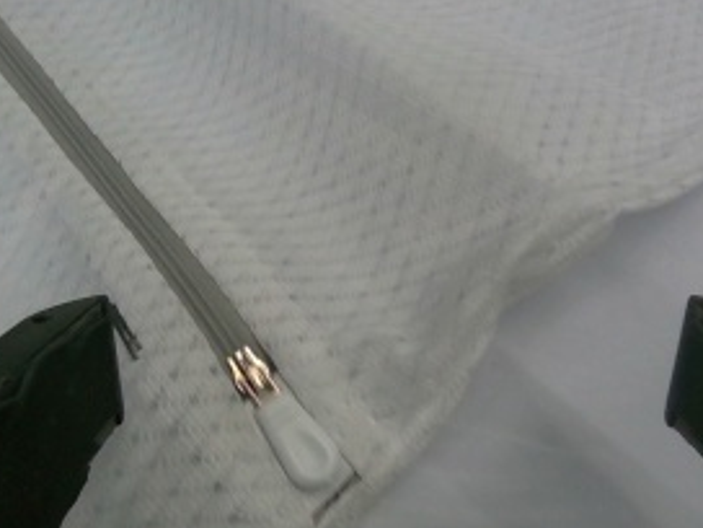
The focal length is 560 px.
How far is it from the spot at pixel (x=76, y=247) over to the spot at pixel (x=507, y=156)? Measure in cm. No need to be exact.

Roughly 11 cm in a straight line.

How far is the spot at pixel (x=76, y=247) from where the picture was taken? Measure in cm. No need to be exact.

Around 14 cm.

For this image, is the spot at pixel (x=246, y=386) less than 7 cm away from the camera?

No.

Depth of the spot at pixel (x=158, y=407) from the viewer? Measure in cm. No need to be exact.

11 cm or so.

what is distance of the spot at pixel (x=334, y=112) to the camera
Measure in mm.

Maybe 165 mm.

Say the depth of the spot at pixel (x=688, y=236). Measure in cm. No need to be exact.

Around 15 cm.

